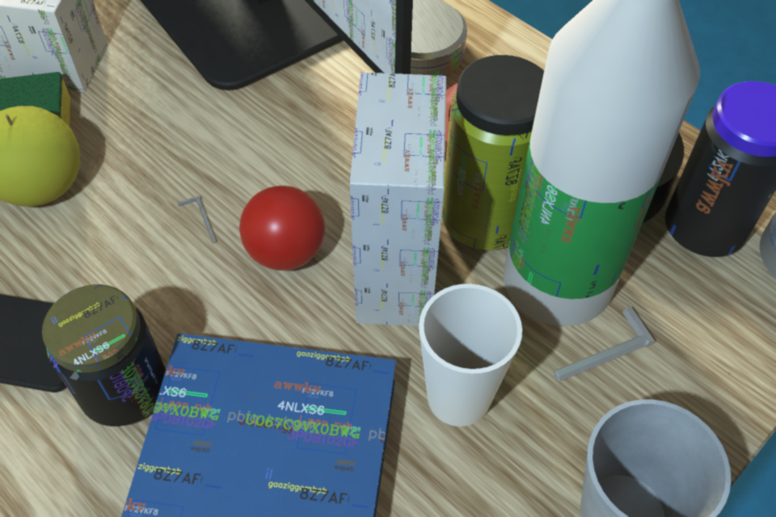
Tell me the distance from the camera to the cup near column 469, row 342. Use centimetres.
approx. 63.6 centimeters
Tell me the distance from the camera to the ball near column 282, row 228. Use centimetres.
approx. 66.7 centimeters
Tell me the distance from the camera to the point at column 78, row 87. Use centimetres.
approx. 82.3 centimeters
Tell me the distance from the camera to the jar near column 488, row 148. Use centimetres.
approx. 62.4 centimeters
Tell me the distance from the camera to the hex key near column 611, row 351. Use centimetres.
approx. 66.9 centimeters
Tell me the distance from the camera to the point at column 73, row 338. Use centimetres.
approx. 57.0 centimeters
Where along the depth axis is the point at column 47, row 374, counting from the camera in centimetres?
approx. 65.5 centimeters
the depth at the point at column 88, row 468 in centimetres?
approx. 62.4 centimeters
